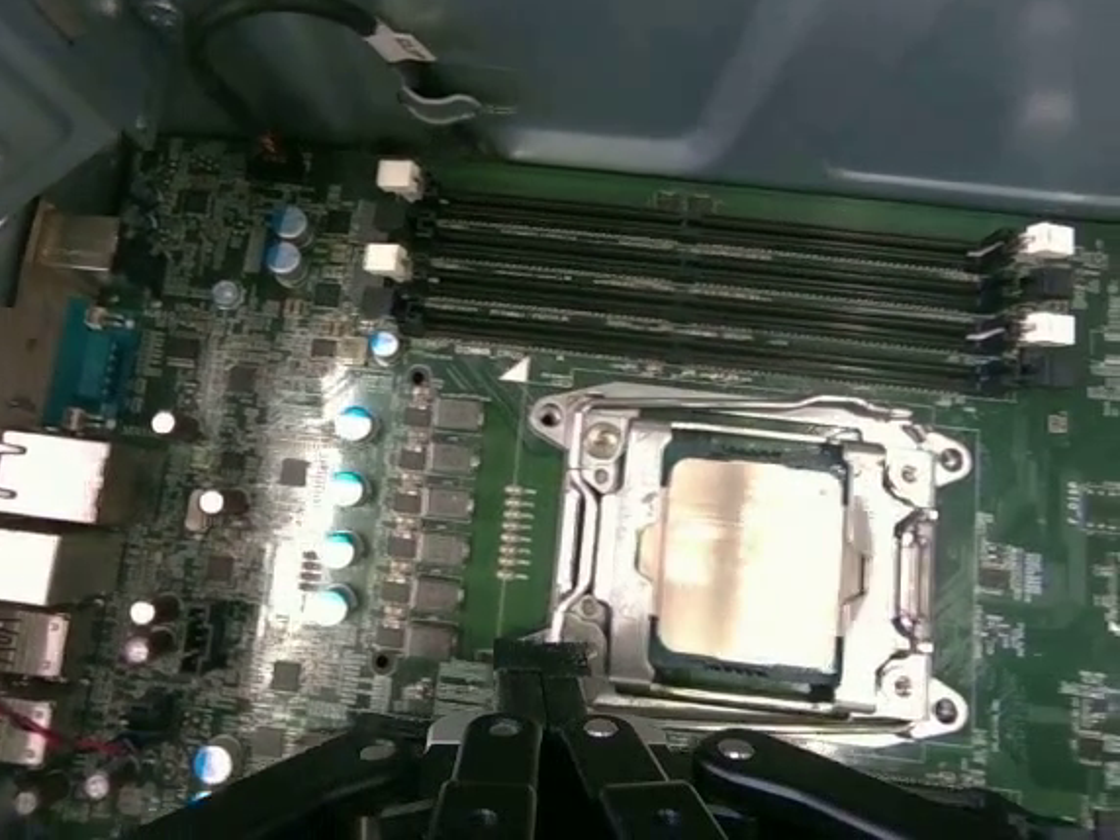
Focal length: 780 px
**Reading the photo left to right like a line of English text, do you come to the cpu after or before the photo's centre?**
after

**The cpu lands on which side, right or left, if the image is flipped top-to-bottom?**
right

